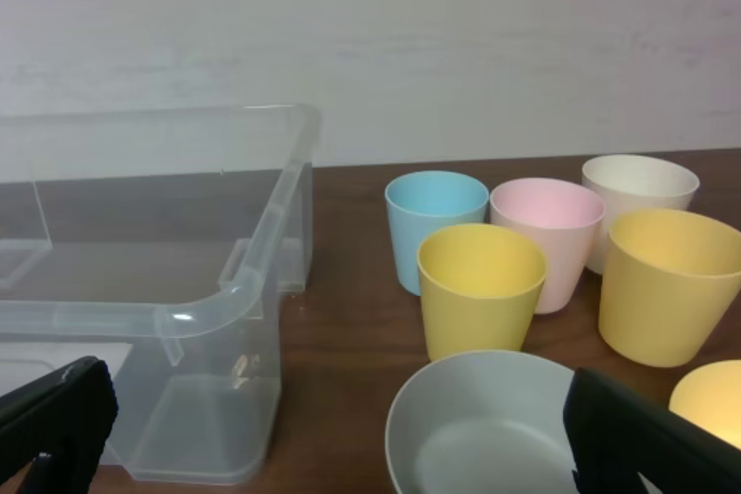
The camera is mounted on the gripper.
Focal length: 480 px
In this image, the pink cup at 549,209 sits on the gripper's right.
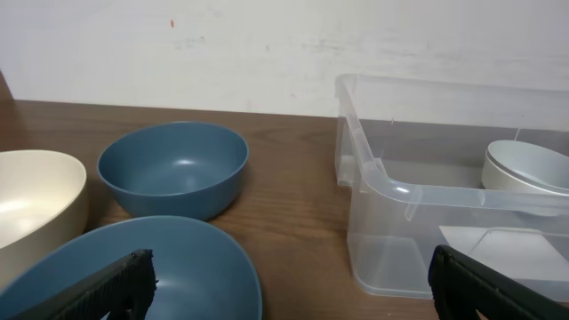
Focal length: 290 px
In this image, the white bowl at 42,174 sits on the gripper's left.
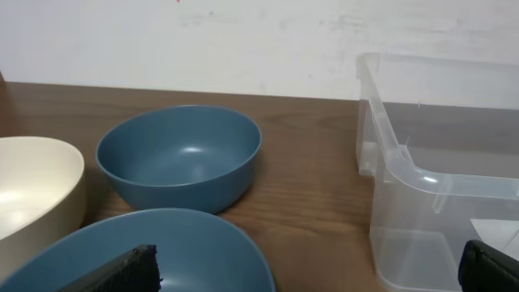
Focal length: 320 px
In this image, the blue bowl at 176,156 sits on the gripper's left.
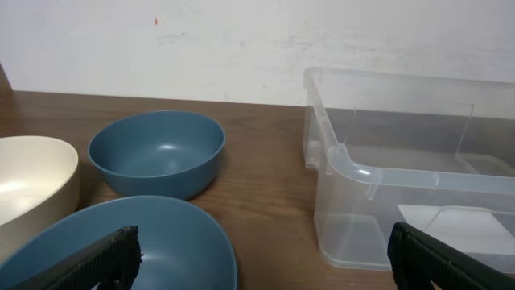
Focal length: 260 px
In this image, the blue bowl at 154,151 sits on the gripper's left.
